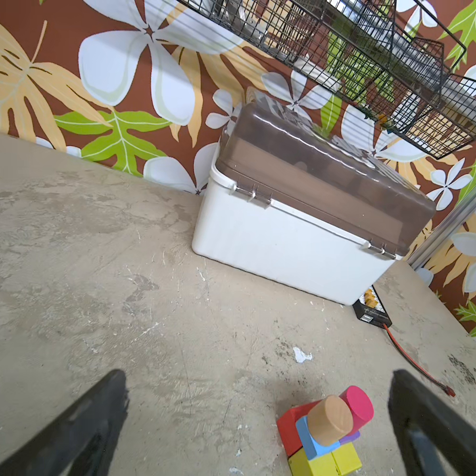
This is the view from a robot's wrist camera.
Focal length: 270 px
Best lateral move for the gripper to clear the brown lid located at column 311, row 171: left.
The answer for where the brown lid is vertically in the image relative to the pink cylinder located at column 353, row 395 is up.
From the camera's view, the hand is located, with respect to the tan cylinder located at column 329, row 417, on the left.
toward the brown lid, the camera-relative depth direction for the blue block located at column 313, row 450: farther
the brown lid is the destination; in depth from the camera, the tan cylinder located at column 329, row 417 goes farther
